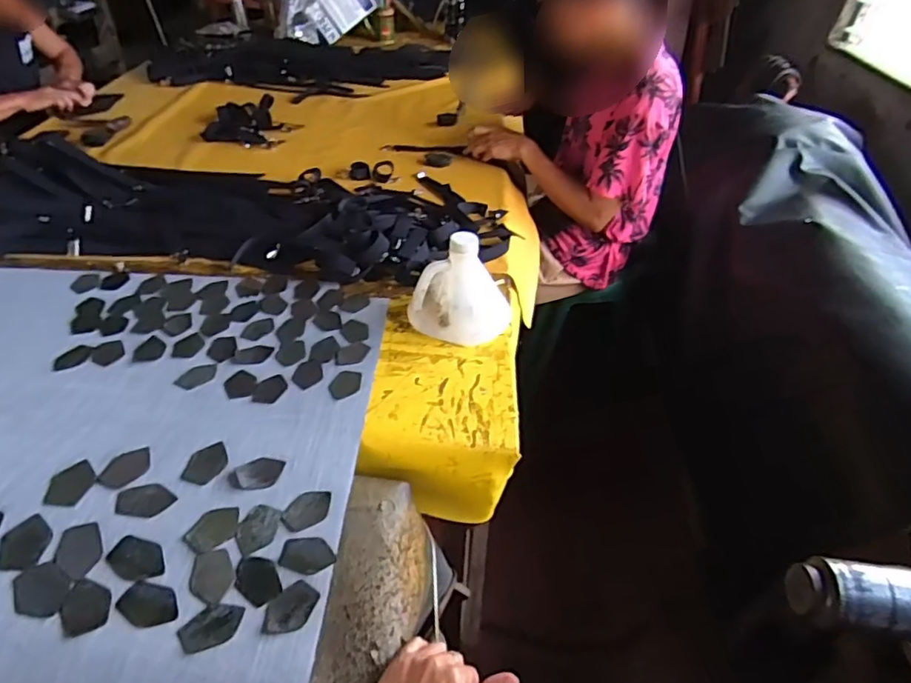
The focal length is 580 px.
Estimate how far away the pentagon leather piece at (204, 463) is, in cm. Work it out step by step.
Edge pixels: (181, 479), (224, 446)
True size ≈ 6.0 cm
Size in pixels = √((224 - 181)² + (479 - 446)²) = 54 px
Depth = focal length × true size / size in pixels = 580 × 6.0 / 54 = 64.4 cm
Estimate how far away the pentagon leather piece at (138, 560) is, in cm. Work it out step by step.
Edge pixels: (106, 558), (163, 558)
True size ≈ 5.5 cm
Size in pixels = 163 - 106 = 57 px
Depth = focal length × true size / size in pixels = 580 × 5.5 / 57 = 56.0 cm
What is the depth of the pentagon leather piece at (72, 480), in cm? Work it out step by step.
Edge pixels: (43, 503), (95, 473)
True size ≈ 6.1 cm
Size in pixels = √((95 - 43)² + (503 - 473)²) = 60 px
Depth = focal length × true size / size in pixels = 580 × 6.1 / 60 = 59.0 cm
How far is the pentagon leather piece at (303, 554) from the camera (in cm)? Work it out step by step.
Edge pixels: (278, 560), (335, 557)
True size ≈ 5.8 cm
Size in pixels = √((335 - 278)² + (560 - 557)²) = 57 px
Depth = focal length × true size / size in pixels = 580 × 5.8 / 57 = 59.0 cm
